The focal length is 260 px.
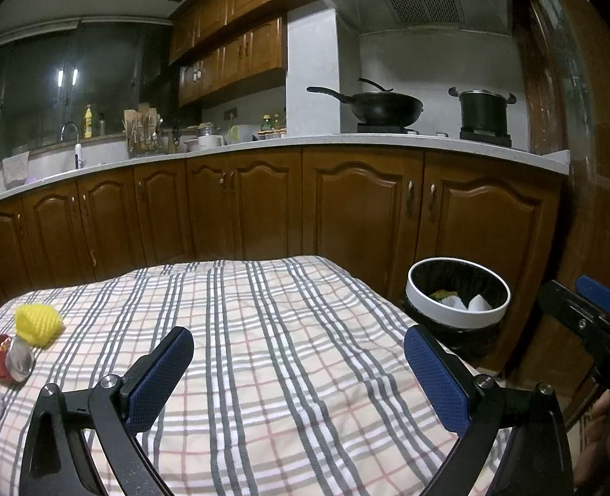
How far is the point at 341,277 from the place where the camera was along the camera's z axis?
1.512 feet

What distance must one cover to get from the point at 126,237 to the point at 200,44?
4.846 feet

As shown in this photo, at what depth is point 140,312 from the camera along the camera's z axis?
347 mm

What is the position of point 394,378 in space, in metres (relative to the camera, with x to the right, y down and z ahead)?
(0.094, 0.134, 0.232)

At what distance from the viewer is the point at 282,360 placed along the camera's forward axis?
0.279m

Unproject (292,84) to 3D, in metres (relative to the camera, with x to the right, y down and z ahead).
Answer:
(-0.059, -0.891, 1.200)

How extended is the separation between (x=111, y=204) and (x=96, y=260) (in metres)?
0.321

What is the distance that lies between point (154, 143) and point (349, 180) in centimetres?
151.5

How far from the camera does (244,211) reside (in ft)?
4.014

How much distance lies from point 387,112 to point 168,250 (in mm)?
1434

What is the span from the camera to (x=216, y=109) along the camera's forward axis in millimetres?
1957

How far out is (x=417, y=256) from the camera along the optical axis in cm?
78.4

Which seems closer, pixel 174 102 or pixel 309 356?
pixel 309 356

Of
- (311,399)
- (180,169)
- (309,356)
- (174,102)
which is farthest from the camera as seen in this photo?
(174,102)

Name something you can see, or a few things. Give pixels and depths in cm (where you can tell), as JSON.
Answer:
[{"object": "bottles", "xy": [88, 122]}, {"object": "red wrapper", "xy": [1, 357]}, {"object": "checked cloth", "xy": [288, 355], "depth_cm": 28.8}]

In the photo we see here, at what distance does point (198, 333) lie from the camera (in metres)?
0.319

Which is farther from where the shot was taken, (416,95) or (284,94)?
(284,94)

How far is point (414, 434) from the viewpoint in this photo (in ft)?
0.569
